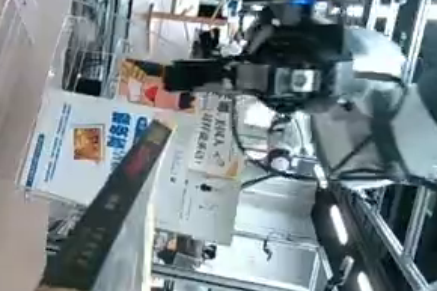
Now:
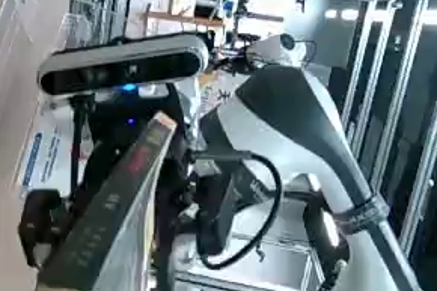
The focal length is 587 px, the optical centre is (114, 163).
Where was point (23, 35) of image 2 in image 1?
[25, 37]
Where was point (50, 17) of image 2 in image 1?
[51, 19]
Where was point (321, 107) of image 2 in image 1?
moved
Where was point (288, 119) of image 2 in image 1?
moved
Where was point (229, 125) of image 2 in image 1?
moved
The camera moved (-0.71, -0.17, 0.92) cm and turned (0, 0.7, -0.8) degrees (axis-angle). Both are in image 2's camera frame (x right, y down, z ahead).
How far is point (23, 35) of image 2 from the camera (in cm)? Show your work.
Same point in image 1: (25, 37)
Lens distortion: small
With the camera's turn undone = (25, 37) rotated by (0, -0.7, 0.8) degrees = (19, 35)
Disparity in x = 19 − 23 = -4 px, too small to triangulate
Depth ≈ 100.1 cm
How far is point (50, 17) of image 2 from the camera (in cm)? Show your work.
Same point in image 1: (51, 19)
Lens distortion: small
With the camera's turn undone = (51, 19) rotated by (0, -0.7, 0.8) degrees = (46, 18)
Disparity in x = 46 − 50 = -4 px, too small to triangulate
Depth ≈ 112.7 cm
